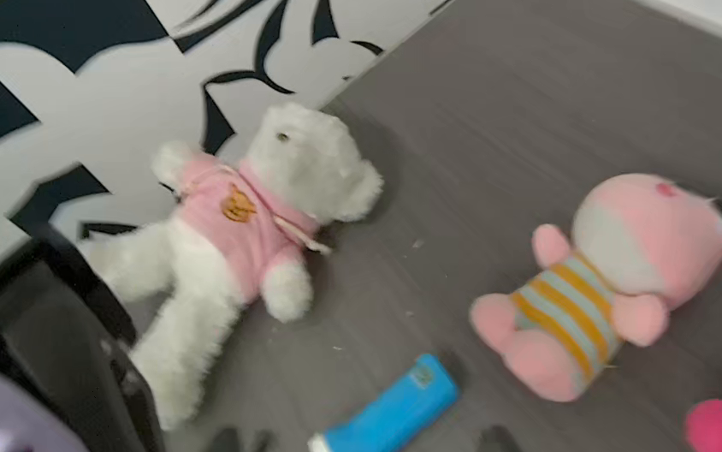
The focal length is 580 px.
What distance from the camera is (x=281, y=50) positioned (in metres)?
0.727

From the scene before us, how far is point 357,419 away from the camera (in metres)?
0.477

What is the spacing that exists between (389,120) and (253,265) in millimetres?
234

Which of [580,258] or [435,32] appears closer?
[580,258]

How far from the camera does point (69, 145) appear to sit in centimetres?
65.6

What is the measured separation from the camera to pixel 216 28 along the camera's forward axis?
0.664 m

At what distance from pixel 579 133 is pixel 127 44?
49.5cm

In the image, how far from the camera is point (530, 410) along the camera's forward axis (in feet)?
1.530

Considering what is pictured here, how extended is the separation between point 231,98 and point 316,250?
24.2cm

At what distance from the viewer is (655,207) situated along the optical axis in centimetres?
40.6

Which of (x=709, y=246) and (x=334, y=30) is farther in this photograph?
(x=334, y=30)

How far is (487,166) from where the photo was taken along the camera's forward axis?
1.944 ft

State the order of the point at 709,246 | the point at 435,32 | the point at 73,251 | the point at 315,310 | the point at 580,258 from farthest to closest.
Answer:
the point at 435,32 → the point at 315,310 → the point at 580,258 → the point at 709,246 → the point at 73,251

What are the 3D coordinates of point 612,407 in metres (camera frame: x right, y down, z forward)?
(0.186, 0.121, 0.446)

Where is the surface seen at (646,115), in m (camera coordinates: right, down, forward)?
(0.284, -0.105, 0.557)

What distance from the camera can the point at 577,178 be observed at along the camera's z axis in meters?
0.549

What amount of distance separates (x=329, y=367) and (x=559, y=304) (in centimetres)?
21.7

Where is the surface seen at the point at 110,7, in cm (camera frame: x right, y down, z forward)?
(-26.8, -21.9, 59.2)

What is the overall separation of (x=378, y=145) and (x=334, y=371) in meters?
0.243

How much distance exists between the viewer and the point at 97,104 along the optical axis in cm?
64.7

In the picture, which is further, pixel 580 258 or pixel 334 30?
pixel 334 30

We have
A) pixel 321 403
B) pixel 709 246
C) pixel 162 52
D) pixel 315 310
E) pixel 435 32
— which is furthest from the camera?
pixel 435 32

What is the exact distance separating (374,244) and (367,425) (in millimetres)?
174
